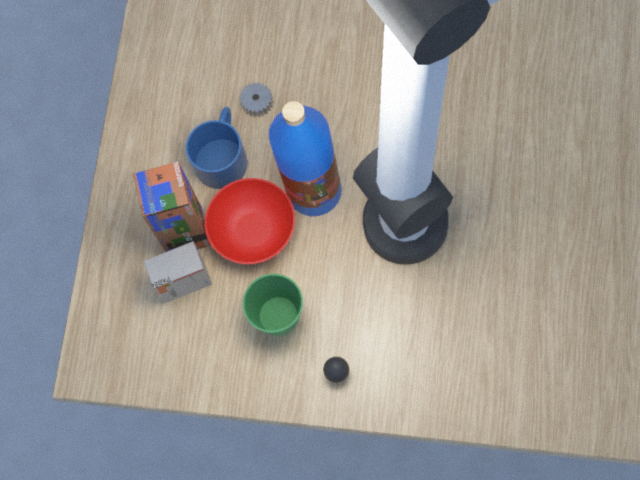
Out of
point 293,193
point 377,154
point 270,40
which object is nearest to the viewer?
point 377,154

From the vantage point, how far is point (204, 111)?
2.183 metres

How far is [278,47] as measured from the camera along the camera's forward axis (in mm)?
2208

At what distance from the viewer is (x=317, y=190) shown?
2.004 metres

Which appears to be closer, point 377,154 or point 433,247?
point 377,154

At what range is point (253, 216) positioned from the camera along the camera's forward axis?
211.3 centimetres

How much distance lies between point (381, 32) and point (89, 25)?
3.980ft

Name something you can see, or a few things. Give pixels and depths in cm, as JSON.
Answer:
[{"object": "cup", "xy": [273, 304], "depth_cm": 206.4}, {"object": "ball", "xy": [336, 369], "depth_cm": 198.6}]

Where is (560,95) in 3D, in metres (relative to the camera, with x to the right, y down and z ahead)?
(0.386, -0.232, 2.135)

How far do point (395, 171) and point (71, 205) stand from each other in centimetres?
143.5

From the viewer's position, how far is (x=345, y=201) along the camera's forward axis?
6.926 feet

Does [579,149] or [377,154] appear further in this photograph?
[579,149]

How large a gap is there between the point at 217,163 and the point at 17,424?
3.444 ft

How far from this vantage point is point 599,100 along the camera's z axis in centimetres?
212.7

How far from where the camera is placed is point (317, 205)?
6.765 feet

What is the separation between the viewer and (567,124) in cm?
211.9

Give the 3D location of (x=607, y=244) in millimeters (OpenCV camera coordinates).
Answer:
(443, 7, 2050)

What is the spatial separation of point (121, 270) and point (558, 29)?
0.809 metres
